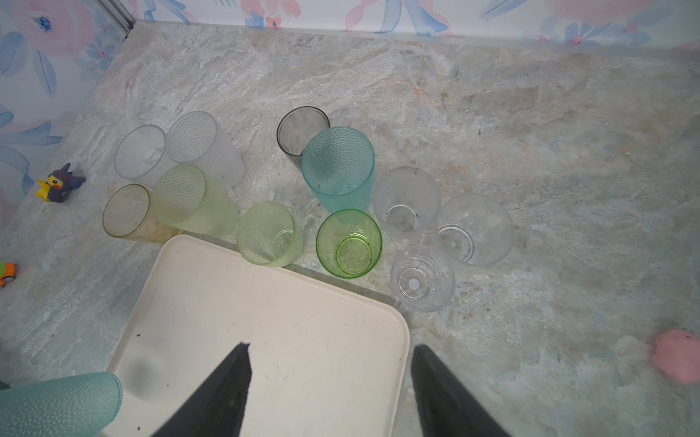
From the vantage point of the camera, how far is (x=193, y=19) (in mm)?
585

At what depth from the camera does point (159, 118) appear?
495 mm

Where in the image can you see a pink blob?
(673,355)

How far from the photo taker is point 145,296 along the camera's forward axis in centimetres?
37.4

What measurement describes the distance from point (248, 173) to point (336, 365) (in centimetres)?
30.7

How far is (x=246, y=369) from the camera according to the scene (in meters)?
0.089

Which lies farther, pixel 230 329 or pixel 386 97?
pixel 386 97

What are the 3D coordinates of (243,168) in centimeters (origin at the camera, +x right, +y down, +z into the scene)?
(-14.9, -7.8, 41.5)

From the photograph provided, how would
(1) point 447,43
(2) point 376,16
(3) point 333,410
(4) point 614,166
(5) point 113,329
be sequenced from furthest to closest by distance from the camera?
(2) point 376,16 > (1) point 447,43 > (5) point 113,329 > (4) point 614,166 > (3) point 333,410

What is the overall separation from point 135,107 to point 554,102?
75.8cm

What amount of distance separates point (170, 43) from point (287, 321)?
25.04 inches

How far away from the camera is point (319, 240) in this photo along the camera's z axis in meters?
0.279

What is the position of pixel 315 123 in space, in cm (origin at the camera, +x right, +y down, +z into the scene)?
(-2.4, -12.9, 35.8)

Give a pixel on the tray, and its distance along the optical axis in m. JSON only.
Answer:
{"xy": [265, 302], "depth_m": 0.343}

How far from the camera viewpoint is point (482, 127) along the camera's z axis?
0.368 metres

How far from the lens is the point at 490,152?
0.355m

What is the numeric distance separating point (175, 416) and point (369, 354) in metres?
0.274

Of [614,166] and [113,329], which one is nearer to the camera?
[614,166]

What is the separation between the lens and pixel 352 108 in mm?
421
